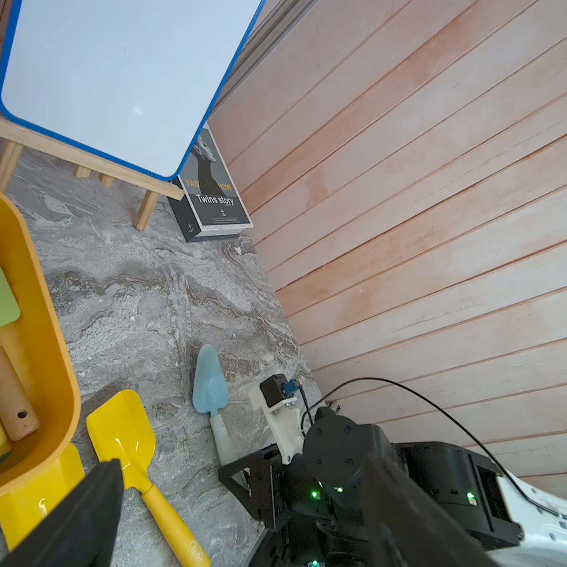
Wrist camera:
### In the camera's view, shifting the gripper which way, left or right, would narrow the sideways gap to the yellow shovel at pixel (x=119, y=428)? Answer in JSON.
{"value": "left"}

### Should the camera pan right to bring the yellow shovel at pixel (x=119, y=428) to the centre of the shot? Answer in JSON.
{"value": "no"}

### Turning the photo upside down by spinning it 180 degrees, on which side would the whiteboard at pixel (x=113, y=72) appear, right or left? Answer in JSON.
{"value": "right"}

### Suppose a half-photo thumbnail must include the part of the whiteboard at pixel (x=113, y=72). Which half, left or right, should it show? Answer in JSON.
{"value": "left"}

